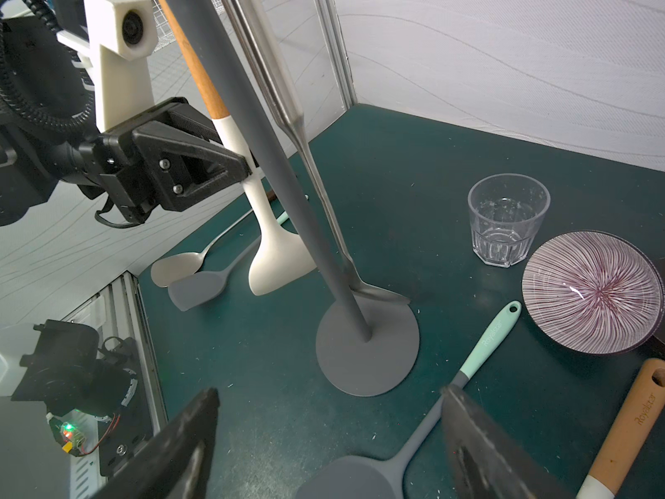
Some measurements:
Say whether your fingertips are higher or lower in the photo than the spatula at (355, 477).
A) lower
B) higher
B
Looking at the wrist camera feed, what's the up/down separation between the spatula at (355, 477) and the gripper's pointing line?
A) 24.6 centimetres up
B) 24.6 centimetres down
B
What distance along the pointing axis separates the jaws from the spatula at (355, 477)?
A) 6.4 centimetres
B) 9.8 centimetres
B
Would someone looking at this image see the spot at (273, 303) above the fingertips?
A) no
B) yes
B
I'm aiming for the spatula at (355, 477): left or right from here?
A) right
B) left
A
